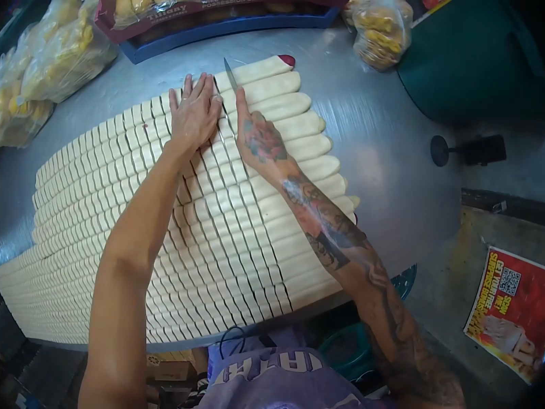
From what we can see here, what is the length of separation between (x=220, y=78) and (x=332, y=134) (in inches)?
11.94

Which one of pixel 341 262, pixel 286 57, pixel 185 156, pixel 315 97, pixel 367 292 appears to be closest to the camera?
pixel 367 292

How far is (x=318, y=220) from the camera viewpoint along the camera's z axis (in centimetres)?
31.9

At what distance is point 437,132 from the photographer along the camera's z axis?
1.781 ft

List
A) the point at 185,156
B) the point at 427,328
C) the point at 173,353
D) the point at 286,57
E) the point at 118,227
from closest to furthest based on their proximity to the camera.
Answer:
the point at 118,227, the point at 185,156, the point at 286,57, the point at 427,328, the point at 173,353

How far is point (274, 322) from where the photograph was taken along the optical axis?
0.56 meters

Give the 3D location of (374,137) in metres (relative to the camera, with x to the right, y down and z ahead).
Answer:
(0.283, -0.185, 0.510)

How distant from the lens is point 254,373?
24.7cm

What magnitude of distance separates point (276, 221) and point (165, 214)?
10.06 inches

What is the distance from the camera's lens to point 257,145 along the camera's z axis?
338 millimetres

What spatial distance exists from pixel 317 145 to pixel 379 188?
0.770 ft

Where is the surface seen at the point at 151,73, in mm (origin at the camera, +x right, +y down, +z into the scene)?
(-293, -326, 378)

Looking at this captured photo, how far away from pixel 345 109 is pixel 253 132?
0.977ft

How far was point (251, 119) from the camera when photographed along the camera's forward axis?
34.4 centimetres

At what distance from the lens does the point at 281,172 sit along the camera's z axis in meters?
0.33

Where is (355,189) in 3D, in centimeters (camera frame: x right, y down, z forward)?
(22.0, -4.0, 52.1)

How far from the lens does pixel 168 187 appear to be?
0.30 meters

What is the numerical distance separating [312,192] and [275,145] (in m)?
0.10

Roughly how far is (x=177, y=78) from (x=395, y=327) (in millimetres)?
628

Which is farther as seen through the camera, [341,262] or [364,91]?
[364,91]

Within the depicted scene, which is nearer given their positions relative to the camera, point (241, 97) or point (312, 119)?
point (241, 97)

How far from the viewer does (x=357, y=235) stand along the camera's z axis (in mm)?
309

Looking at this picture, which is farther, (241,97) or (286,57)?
(286,57)
